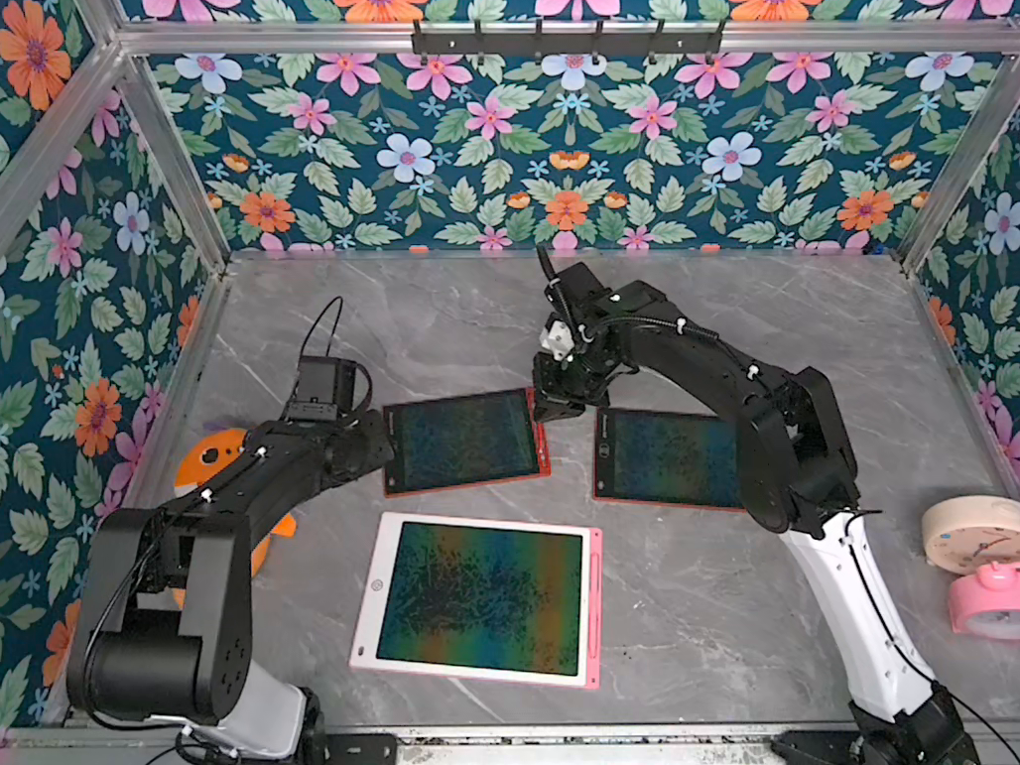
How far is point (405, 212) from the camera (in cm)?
119.9
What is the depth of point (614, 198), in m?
1.179
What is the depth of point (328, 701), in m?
0.807
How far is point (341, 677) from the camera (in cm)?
81.9
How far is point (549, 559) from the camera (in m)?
0.907
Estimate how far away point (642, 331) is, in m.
0.748
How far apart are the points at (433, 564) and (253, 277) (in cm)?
60.1
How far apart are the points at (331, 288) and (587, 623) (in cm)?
66.0
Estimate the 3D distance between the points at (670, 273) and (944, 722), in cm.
73.2
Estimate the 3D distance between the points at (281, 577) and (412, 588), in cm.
16.6
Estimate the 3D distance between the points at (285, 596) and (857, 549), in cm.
63.9
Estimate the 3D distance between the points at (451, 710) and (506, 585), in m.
0.146
